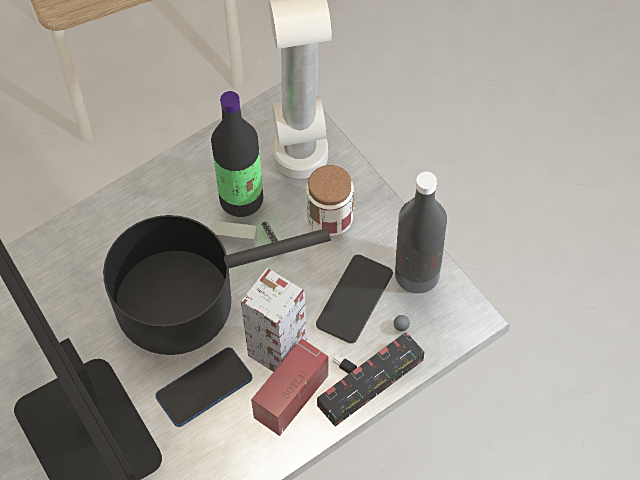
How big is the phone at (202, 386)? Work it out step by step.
Actual span: about 14.8 cm
Endpoints: (165, 411), (242, 361)
Span in pixels = sqrt((242 - 165)^2 + (411 - 361)^2) = 92 px
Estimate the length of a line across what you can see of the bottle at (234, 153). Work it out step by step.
Actual span: about 7.4 cm
Endpoints: (213, 156), (258, 151)
Span in pixels = sqrt((258 - 213)^2 + (156 - 151)^2) = 45 px
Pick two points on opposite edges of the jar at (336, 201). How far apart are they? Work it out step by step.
Actual span: about 7.4 cm
Endpoints: (307, 201), (352, 201)
Span in pixels = 352 - 307 = 45 px
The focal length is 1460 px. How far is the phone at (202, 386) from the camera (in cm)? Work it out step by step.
Depth = focal length * actual span / span in pixels = 1460 * 14.8 / 92 = 234.9 cm
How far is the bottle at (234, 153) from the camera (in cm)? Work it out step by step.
Depth = focal length * actual span / span in pixels = 1460 * 7.4 / 45 = 240.1 cm
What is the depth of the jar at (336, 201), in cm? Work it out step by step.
Depth = focal length * actual span / span in pixels = 1460 * 7.4 / 45 = 240.1 cm
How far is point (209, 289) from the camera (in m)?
2.43
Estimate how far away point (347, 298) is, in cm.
241.9
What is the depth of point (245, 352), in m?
2.38
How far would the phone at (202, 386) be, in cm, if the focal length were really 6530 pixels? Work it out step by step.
Depth = focal length * actual span / span in pixels = 6530 * 14.8 / 92 = 1050.5 cm
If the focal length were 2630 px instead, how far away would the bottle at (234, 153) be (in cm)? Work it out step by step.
Depth = focal length * actual span / span in pixels = 2630 * 7.4 / 45 = 432.5 cm
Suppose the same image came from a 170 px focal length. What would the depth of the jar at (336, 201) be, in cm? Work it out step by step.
Depth = focal length * actual span / span in pixels = 170 * 7.4 / 45 = 28.0 cm
